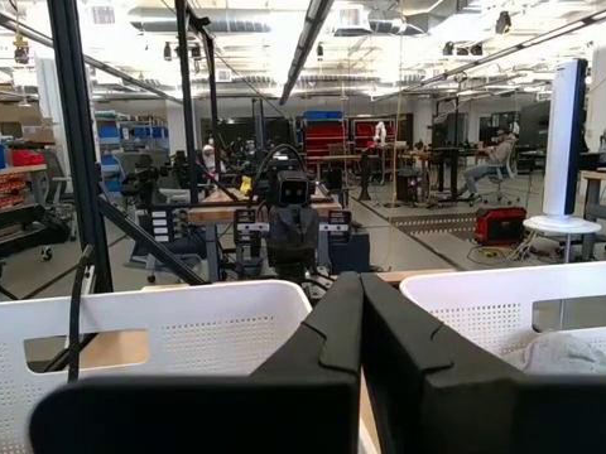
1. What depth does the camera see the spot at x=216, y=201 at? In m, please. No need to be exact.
I'd say 2.45 m.
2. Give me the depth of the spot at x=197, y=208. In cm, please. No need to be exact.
Looks like 228 cm.
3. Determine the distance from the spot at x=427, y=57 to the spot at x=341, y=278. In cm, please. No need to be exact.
Roughly 604 cm in a straight line.
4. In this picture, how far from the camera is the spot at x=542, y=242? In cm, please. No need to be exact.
Estimated at 406 cm.
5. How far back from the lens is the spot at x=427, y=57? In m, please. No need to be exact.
Close to 5.45 m.
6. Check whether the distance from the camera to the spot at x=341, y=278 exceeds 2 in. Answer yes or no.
Yes.
